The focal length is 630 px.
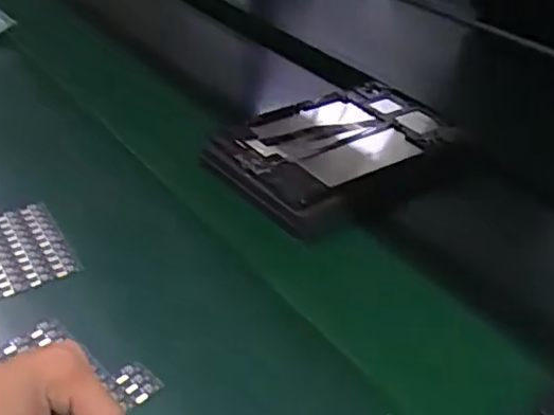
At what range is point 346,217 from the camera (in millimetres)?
539

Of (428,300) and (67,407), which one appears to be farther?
(428,300)

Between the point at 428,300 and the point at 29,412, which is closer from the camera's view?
the point at 29,412

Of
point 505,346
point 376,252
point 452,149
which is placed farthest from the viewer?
point 452,149

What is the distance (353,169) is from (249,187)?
106mm

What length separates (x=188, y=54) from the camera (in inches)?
40.24

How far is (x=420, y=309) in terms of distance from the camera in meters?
0.470

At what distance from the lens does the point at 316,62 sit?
0.868 metres

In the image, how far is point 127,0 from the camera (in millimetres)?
1167

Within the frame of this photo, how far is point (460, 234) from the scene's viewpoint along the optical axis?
70.8 centimetres

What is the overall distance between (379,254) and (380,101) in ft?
0.887

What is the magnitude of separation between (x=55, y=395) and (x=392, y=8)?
1019 mm

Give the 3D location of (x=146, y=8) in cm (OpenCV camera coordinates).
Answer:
(-23.4, -35.7, 112.8)

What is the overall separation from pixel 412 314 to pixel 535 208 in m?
0.282

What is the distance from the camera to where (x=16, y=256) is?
1.617 ft

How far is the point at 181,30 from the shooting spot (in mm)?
1020

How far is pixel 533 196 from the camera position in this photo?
26.20 inches

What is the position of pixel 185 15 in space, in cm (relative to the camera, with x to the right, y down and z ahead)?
(-14.5, -30.7, 100.3)

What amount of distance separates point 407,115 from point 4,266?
44.1cm

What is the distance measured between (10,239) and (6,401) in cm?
23.1

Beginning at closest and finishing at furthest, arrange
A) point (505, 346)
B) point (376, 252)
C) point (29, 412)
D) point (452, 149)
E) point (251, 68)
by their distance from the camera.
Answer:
point (29, 412)
point (505, 346)
point (376, 252)
point (452, 149)
point (251, 68)

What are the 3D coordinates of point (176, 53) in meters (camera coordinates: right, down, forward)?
(-0.171, -0.262, 1.069)

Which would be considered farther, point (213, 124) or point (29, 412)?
point (213, 124)
